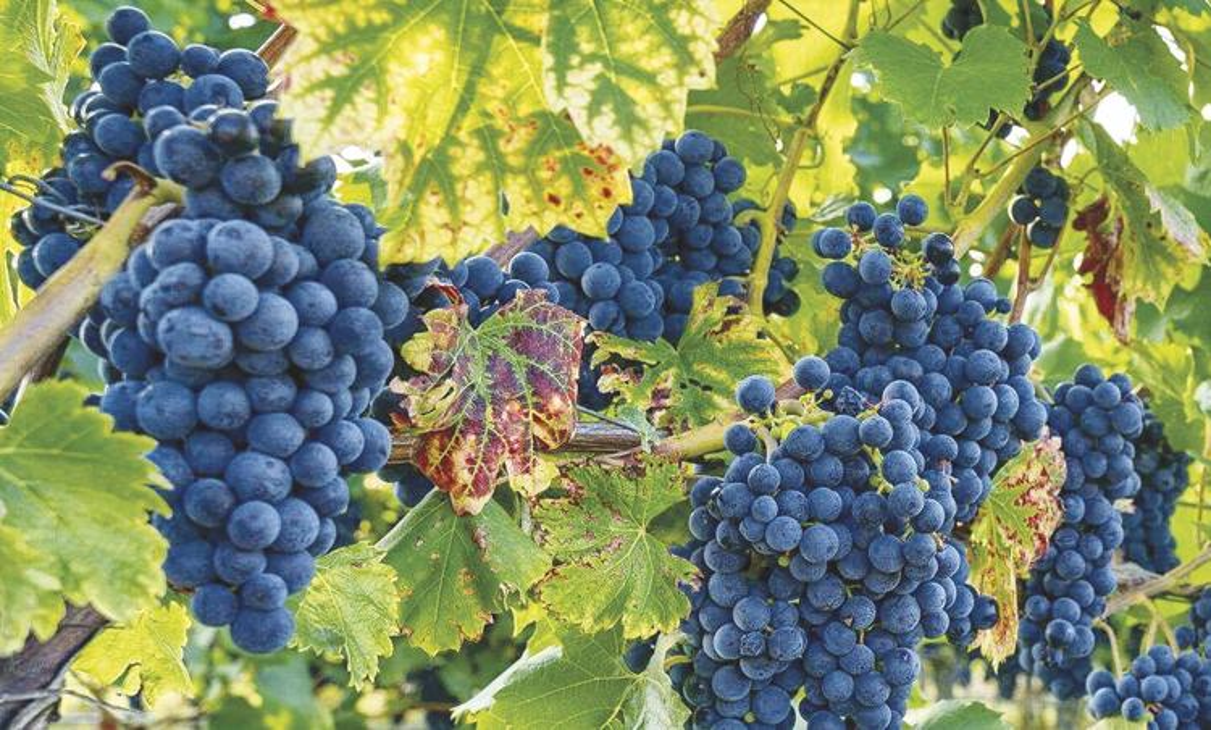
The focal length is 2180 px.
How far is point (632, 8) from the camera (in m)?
0.675
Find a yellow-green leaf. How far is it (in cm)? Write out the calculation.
Position in the image: (693, 362)
Edge pixels: (601, 388), (769, 339)
Apparent size = √((769 − 601)² + (388 − 339)²) = 175 px
Actual size ≈ 7.1 cm
Distance = focal length × actual size / apparent size = 2180 × 7.1 / 175 = 88.4 cm
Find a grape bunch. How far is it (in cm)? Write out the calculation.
Position in the image: (249, 362)
Edge pixels: (220, 86), (254, 648)
Apparent size = √((254 − 220)² + (648 − 86)²) = 563 px
Actual size ≈ 15.9 cm
Distance = focal length × actual size / apparent size = 2180 × 15.9 / 563 = 61.6 cm
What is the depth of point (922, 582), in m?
0.793
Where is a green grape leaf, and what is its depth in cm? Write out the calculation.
Position in the image: (1014, 537)
Edge pixels: (984, 654), (1042, 438)
Apparent size = √((1042 − 984)² + (654 − 438)²) = 224 px
Actual size ≈ 9.1 cm
Distance = focal length × actual size / apparent size = 2180 × 9.1 / 224 = 88.6 cm
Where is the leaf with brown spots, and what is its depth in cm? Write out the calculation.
Position in the image: (491, 394)
Edge pixels: (435, 483), (548, 302)
Apparent size = √((548 − 435)² + (483 − 302)²) = 213 px
Actual size ≈ 7.3 cm
Distance = focal length × actual size / apparent size = 2180 × 7.3 / 213 = 74.7 cm
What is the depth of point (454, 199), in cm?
68.0
